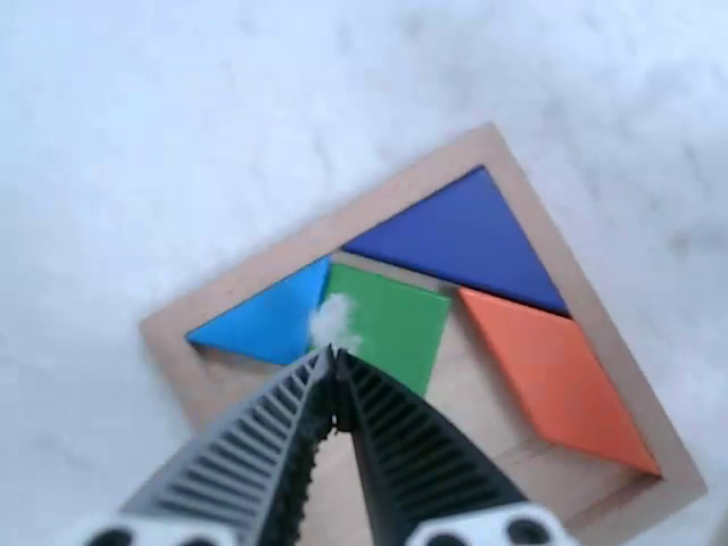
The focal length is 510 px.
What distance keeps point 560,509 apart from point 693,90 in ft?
0.426

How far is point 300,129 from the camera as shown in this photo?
0.155m

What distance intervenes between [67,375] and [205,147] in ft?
0.257

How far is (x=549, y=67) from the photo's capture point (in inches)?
6.13

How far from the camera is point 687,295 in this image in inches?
5.98

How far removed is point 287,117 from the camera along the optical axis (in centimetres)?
15.5

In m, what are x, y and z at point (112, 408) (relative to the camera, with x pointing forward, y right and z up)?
(0.150, -0.073, -0.039)

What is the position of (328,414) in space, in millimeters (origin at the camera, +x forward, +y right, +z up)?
(115, -8, -31)

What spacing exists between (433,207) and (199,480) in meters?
0.093

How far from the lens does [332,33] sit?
6.16 inches

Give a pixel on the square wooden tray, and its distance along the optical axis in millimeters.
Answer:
(246, 278), 144 millimeters

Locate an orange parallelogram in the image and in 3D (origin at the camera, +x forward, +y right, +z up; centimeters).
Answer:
(557, 375), at (14.2, 5.3, -2.8)

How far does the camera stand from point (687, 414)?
15.0 cm

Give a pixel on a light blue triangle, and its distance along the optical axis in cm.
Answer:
(267, 323), 14.2 cm

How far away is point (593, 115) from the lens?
0.155m

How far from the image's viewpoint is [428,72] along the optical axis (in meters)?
0.156

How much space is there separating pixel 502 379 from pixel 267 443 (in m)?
0.079

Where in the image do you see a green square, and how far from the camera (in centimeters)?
(393, 323), 14.2 centimeters

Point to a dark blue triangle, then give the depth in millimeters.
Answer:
(455, 239), 144 millimeters
